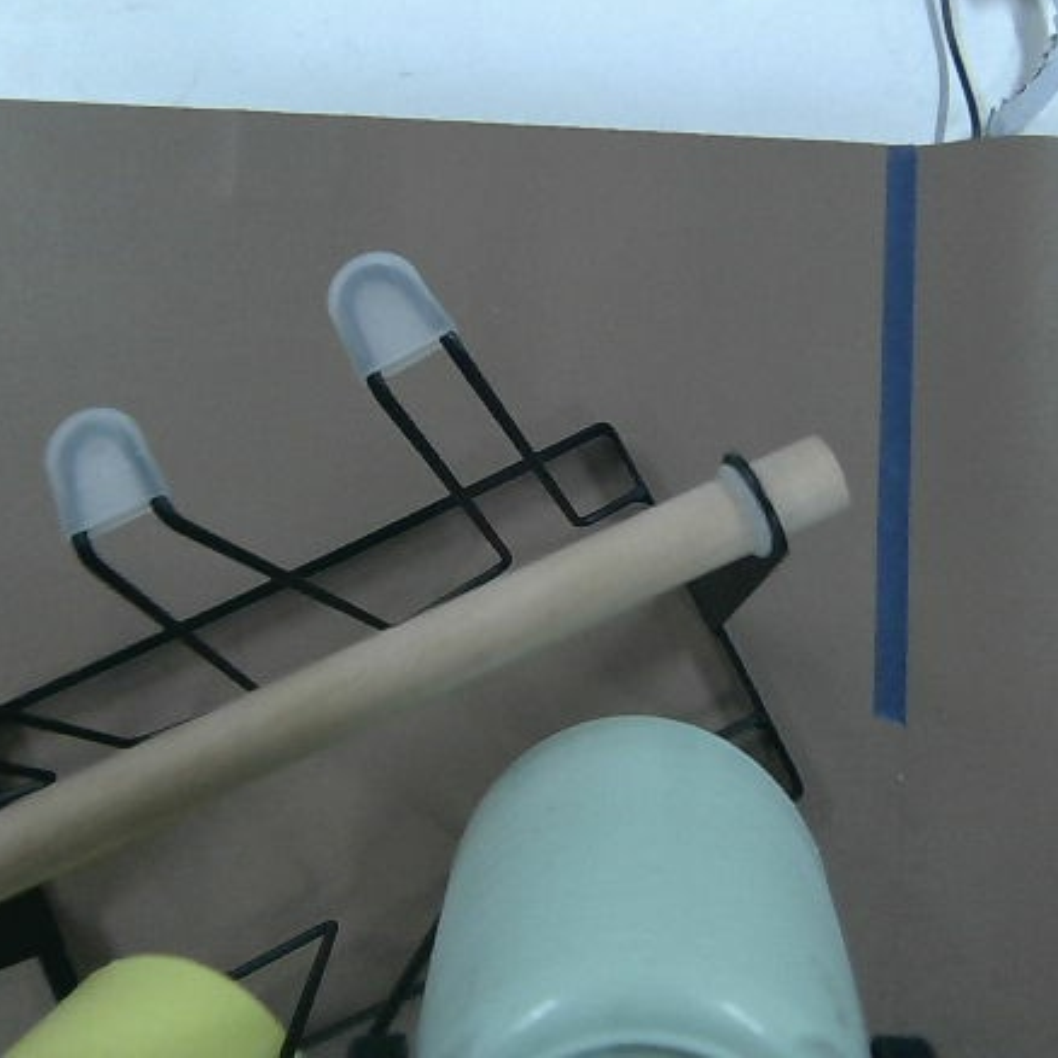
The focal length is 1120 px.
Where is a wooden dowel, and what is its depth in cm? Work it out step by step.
Location: (322, 670)
Edge pixels: (245, 700), (276, 767)
Size in pixels = √((276 − 245)² + (767 − 700)²) = 74 px
True size ≈ 1.2 cm
Depth = focal length × true size ÷ size in pixels = 1120 × 1.2 ÷ 74 = 18.2 cm
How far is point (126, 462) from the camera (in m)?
0.216
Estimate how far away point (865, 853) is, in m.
0.344
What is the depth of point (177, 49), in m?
0.437
